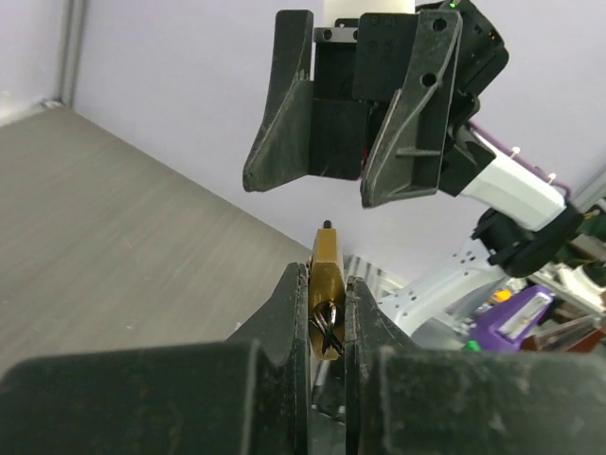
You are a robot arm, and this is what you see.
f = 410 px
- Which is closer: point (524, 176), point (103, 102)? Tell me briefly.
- Point (524, 176), I think.
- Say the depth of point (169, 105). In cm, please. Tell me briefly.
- Somewhere near 89.2 centimetres.
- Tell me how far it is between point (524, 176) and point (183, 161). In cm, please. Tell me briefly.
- Close to 73.2 centimetres.
